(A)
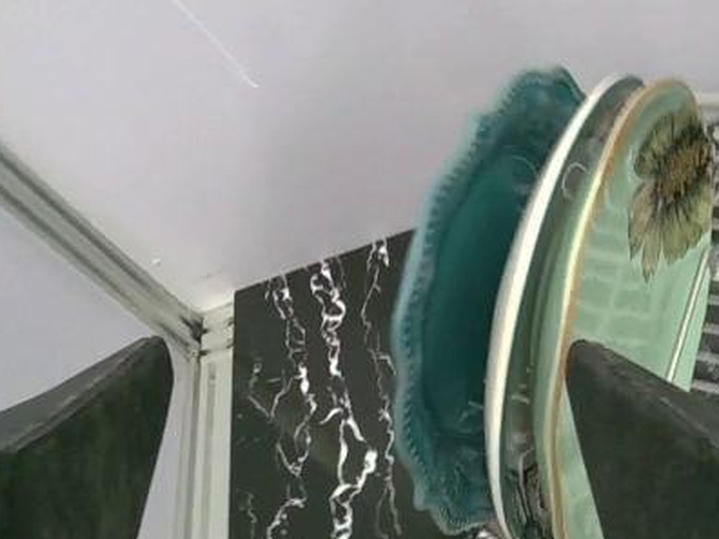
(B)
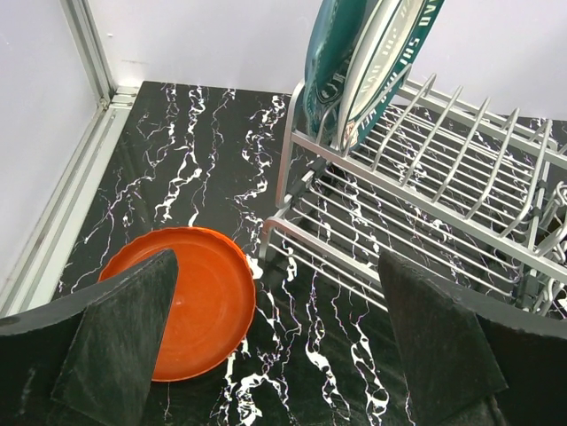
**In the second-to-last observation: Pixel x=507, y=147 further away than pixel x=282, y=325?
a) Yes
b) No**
b

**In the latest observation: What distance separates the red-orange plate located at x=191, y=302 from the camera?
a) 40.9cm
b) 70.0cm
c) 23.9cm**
a

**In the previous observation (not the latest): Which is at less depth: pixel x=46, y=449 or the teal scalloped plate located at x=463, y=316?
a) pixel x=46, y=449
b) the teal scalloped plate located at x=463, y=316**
a

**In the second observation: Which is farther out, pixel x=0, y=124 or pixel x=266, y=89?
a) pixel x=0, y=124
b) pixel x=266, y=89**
b

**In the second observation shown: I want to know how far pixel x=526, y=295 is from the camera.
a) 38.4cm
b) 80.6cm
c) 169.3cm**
a

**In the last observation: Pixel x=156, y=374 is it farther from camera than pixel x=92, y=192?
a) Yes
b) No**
b

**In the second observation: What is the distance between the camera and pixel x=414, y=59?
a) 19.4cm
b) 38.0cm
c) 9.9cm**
b

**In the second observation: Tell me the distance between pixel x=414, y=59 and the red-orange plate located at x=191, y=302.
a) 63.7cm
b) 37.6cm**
b

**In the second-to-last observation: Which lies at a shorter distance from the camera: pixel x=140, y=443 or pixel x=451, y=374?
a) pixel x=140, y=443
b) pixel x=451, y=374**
a

